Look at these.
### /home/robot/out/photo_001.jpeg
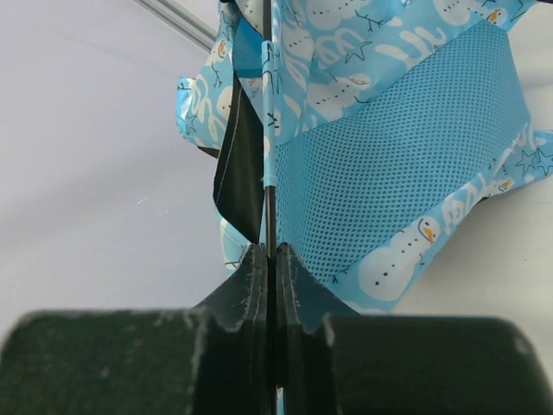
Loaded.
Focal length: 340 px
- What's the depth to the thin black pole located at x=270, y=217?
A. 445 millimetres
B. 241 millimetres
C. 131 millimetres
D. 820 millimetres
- C
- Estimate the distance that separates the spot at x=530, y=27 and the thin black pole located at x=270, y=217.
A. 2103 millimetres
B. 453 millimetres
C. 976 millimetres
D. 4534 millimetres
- B
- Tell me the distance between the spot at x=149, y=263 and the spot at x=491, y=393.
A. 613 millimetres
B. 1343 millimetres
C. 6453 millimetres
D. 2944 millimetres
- A
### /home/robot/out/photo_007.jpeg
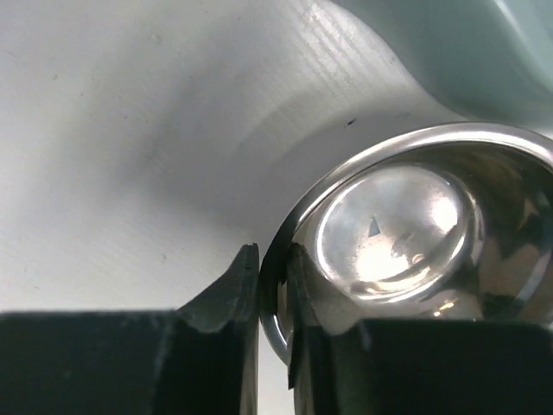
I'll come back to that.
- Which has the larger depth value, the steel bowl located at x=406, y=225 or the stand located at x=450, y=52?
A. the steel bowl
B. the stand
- A
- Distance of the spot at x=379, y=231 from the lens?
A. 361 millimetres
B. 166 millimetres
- B
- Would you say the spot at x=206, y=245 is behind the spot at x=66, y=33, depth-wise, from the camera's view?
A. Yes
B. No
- A
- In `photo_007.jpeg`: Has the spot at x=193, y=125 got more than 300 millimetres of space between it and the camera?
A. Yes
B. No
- B
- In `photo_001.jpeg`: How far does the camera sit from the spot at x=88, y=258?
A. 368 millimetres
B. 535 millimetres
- B
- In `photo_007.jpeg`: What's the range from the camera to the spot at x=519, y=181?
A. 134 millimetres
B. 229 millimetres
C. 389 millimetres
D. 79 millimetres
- A
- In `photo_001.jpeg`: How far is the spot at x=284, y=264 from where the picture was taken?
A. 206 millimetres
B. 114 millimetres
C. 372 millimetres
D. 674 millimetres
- B
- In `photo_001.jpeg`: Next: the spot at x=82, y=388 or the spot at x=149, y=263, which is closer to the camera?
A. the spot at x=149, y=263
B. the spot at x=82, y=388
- B
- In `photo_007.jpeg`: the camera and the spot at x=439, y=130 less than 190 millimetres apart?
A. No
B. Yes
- B
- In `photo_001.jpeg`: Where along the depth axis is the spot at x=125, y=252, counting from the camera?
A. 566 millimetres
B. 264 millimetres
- A
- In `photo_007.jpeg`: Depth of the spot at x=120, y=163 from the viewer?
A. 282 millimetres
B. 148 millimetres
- B
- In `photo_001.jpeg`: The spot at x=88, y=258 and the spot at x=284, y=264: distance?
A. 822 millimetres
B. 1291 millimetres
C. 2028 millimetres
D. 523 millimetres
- D
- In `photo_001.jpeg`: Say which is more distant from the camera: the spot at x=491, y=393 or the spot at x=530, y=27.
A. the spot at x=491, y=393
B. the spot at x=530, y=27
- B
